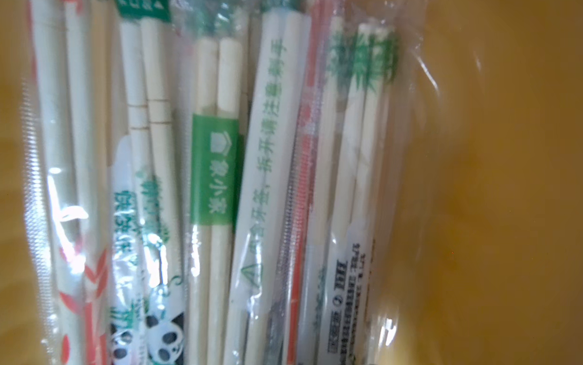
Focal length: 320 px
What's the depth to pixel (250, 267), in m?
Pixel (250, 267) sits 0.094 m from the camera.
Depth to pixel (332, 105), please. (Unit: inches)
The distance from the camera to pixel (332, 105) is 3.5 in.
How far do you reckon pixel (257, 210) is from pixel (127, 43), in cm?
As the crow flies, pixel (257, 210) to pixel (127, 43) is 5.2 cm.
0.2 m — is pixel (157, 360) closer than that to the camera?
yes
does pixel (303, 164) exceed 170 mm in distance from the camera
no
